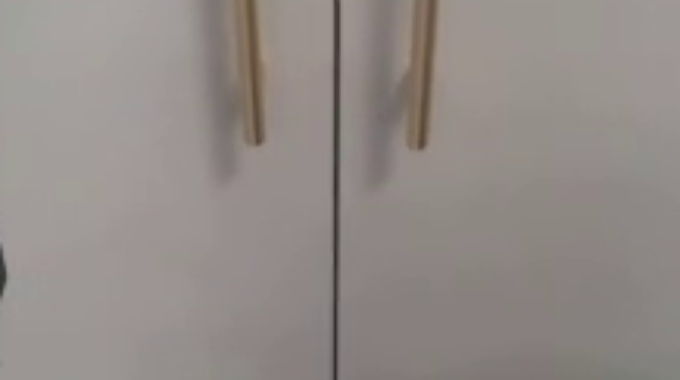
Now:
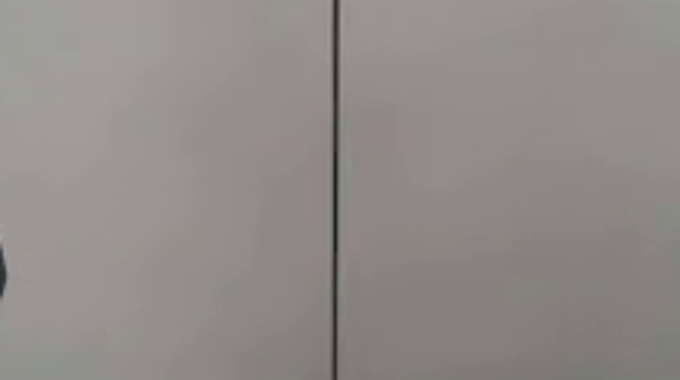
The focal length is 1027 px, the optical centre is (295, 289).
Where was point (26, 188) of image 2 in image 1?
[67, 343]
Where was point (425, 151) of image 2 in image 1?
[413, 319]
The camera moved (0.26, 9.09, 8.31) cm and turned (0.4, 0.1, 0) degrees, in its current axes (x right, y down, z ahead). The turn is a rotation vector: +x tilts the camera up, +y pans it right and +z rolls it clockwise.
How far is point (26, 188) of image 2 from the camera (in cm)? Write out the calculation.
Same point in image 1: (67, 343)
Lens distortion: small
Corrected for the turn = (67, 343) rotated by (-0.4, -0.1, 0) degrees = (65, 350)
Disparity in y = 350 - 188 = 162 px
Pixels from centre = 350 - 289 = 61 px
Depth = (focal length · move down - pixels from centre · move ahead) / disparity = (1027 · 9.09 - 61 · 8.31) / 162 = (9335.43 - 506.91) / 162 = 8828.52 / 162 = 54.5 cm
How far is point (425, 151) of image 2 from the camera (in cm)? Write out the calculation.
Same point in image 1: (413, 319)
Lens distortion: small
Corrected for the turn = (413, 319) rotated by (-0.4, -0.1, 0) degrees = (411, 326)
Disparity in y = 326 - 151 = 175 px
Pixels from centre = 326 - 289 = 37 px
Depth = (focal length · move down - pixels from centre · move ahead) / disparity = (1027 · 9.09 - 37 · 8.31) / 175 = (9335.43 - 307.47) / 175 = 9027.96 / 175 = 51.6 cm
